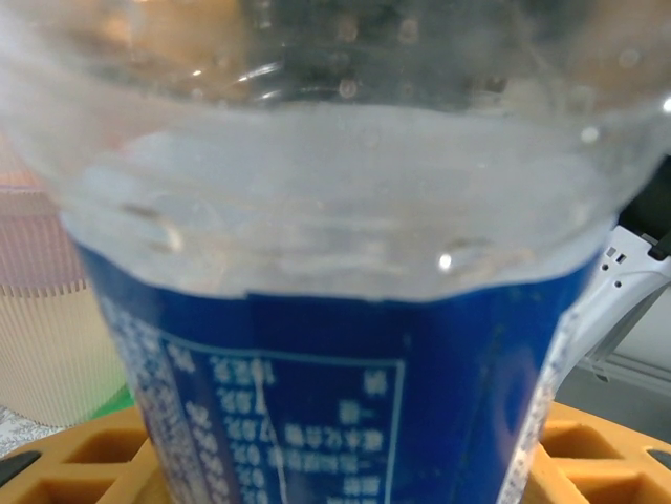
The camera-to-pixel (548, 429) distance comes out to 2.8 inches.
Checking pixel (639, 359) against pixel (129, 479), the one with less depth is pixel (129, 479).
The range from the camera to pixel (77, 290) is 13.8 inches.
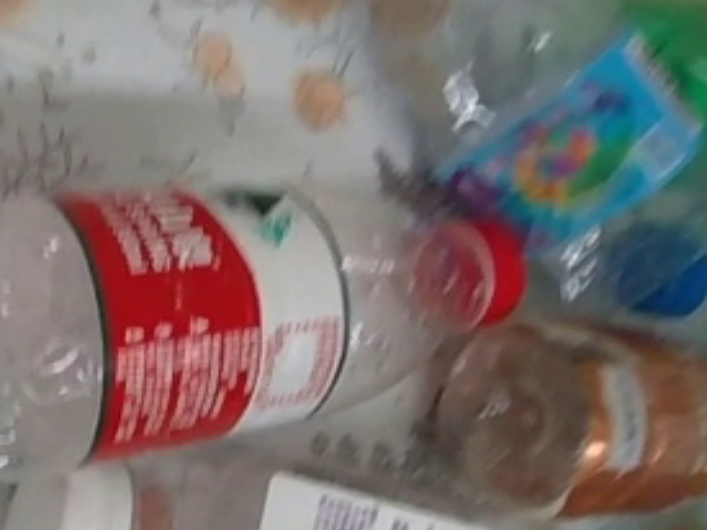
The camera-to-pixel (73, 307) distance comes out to 7.7 inches.
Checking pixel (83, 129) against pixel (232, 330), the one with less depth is pixel (232, 330).
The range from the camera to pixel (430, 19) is 13.2 inches.
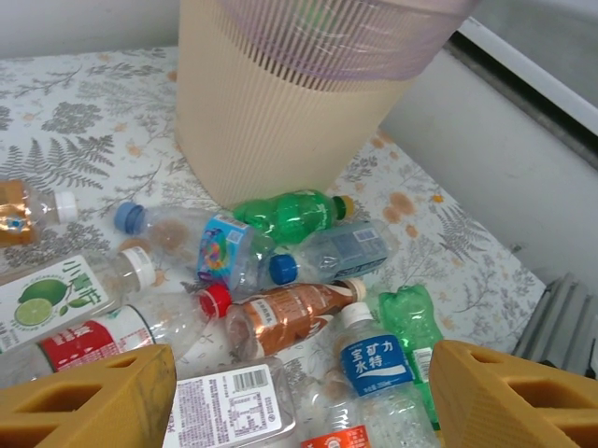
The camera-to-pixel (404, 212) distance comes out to 22.9 inches.
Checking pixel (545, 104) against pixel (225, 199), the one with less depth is pixel (225, 199).
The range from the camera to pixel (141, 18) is 23.7 inches.
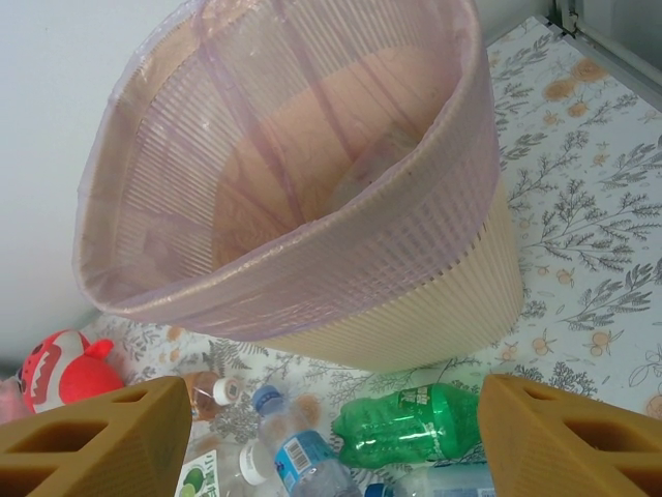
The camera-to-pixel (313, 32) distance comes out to 12.6 inches.
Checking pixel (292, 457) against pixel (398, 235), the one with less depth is pixel (398, 235).
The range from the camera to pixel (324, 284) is 7.0 inches.
